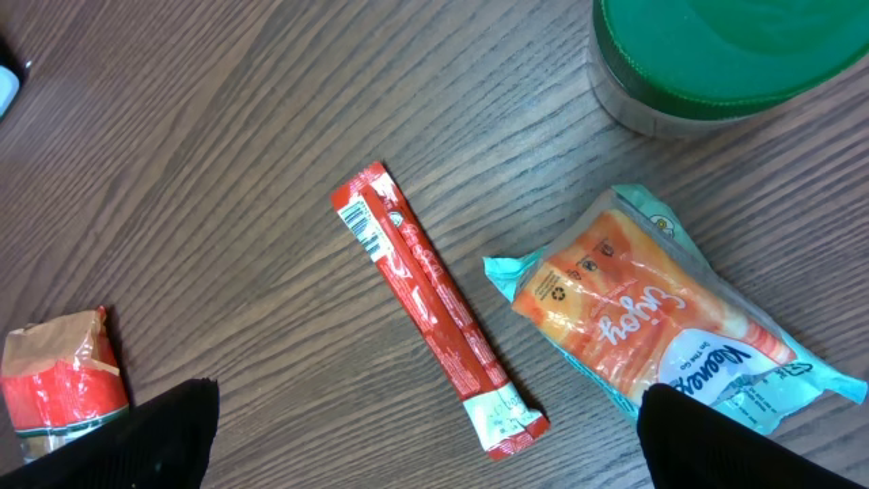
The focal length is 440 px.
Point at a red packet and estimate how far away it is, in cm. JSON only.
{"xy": [370, 203], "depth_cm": 22.0}
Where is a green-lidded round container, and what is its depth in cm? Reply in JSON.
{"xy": [701, 61], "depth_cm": 10.5}
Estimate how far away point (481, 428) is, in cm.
21.5
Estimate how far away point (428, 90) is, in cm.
21.2
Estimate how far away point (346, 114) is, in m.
0.227
